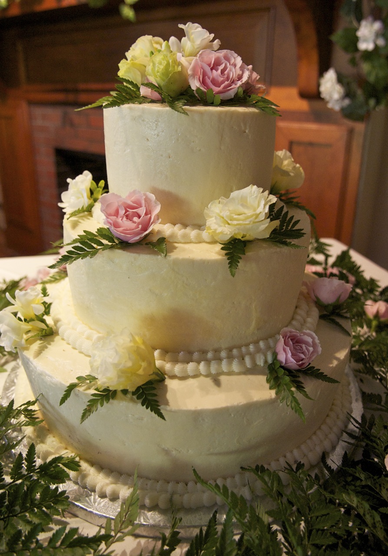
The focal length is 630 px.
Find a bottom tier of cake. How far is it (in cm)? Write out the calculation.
Pixel: (189, 424)
Edges: (43, 432), (345, 419)
Size in pixels = √((345 − 43)² + (432 − 419)²) = 302 px
True size ≈ 30.6 cm
Distance from the camera = focal length × true size / size in pixels = 630 × 30.6 / 302 = 63.8 cm
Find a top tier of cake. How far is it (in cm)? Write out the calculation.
Pixel: (187, 154)
Edges: (105, 154), (272, 154)
Size in pixels = 272 − 105 = 167 px
True size ≈ 16.5 cm
Distance from the camera = focal length × true size / size in pixels = 630 × 16.5 / 167 = 62.2 cm
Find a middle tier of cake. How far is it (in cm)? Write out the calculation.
Pixel: (187, 289)
Edges: (71, 288), (297, 293)
Size in pixels = √((297 − 71)² + (293 − 288)²) = 226 px
True size ≈ 22.6 cm
Distance from the camera = focal length × true size / size in pixels = 630 × 22.6 / 226 = 63.0 cm
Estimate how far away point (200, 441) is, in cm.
61.6
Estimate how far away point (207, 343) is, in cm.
63.7
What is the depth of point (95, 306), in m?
0.653
